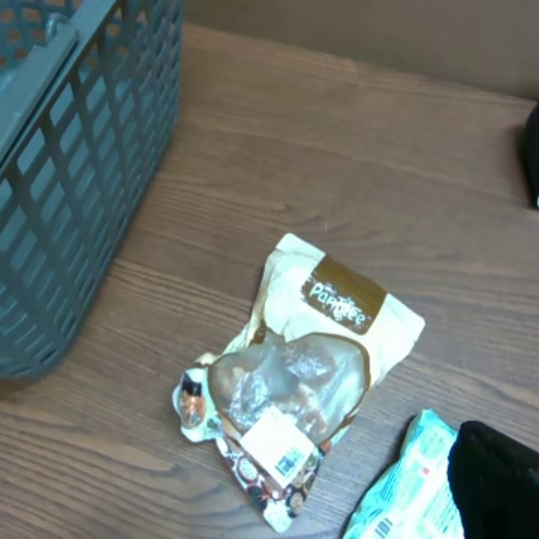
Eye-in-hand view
Question: From the fingertips, how far forward (along the gripper axis) is the brown snack bag at (268, 397)?
Answer: ~0.233 meters

Question: Horizontal alignment with the brown snack bag at (268, 397) requires moving which way, left or right?
Answer: right

